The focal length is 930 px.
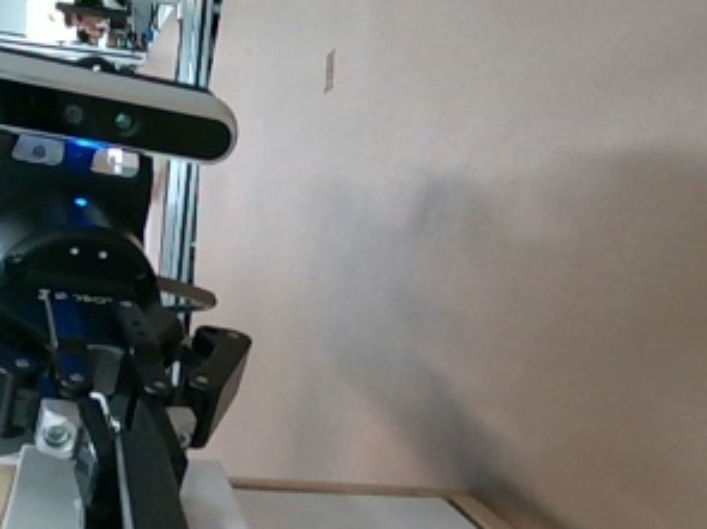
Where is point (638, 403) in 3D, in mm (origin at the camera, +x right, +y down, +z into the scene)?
(90, 45, 303)

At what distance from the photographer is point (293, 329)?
0.751m

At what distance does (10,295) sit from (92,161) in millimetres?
66

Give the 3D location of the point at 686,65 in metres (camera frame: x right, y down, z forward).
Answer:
(0.100, -0.059, 0.302)

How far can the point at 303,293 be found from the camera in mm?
735

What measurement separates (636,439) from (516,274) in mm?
109

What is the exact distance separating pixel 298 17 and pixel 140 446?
65.6cm

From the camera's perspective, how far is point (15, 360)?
0.278 metres

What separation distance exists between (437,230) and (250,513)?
0.189 m

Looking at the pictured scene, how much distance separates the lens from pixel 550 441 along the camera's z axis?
35.1 cm

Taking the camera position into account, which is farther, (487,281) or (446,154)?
(446,154)

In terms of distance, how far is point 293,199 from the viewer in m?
0.789

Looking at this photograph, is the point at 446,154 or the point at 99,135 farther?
the point at 446,154

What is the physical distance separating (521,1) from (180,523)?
0.304 meters

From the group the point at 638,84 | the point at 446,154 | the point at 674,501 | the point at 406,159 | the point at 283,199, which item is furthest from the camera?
the point at 283,199

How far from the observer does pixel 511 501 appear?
0.374 meters

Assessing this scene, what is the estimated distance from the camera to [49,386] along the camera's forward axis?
271 mm

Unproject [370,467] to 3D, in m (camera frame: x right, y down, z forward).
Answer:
(0.010, 0.120, 0.539)

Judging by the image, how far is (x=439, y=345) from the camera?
46.4 cm

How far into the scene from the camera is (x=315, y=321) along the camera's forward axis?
2.256 feet

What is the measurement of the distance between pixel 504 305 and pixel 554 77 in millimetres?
92

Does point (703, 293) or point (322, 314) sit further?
point (322, 314)

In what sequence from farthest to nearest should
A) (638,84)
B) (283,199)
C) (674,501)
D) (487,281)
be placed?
(283,199), (487,281), (638,84), (674,501)
